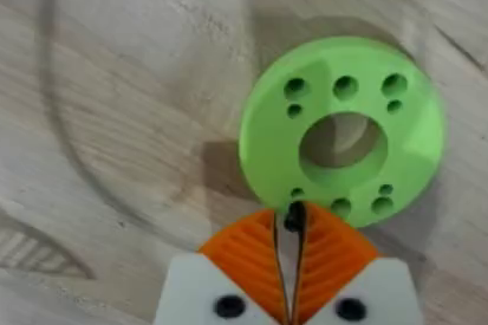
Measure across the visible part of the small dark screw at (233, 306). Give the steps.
Actual size ≈ 1.0 cm
Edge pixels: (214, 306), (245, 306)
Size in pixels = 245 - 214 = 31 px
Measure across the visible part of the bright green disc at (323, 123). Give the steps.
Actual size ≈ 8.4 cm
Edge pixels: (246, 105), (441, 151)
Size in pixels = sqrt((441 - 246)^2 + (151 - 105)^2) = 200 px
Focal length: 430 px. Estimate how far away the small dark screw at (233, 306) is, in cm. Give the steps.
Distance from the camera = focal length * actual size / size in pixels = 430 * 1.0 / 31 = 13.9 cm
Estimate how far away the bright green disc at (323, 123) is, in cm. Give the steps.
Distance from the camera = focal length * actual size / size in pixels = 430 * 8.4 / 200 = 18.1 cm
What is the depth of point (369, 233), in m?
0.232
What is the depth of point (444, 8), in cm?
17.2
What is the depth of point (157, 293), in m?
0.255
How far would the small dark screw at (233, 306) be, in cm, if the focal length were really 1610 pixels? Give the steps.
Distance from the camera = focal length * actual size / size in pixels = 1610 * 1.0 / 31 = 51.9 cm
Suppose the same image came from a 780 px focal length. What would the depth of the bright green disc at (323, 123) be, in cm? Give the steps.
Distance from the camera = focal length * actual size / size in pixels = 780 * 8.4 / 200 = 32.8 cm
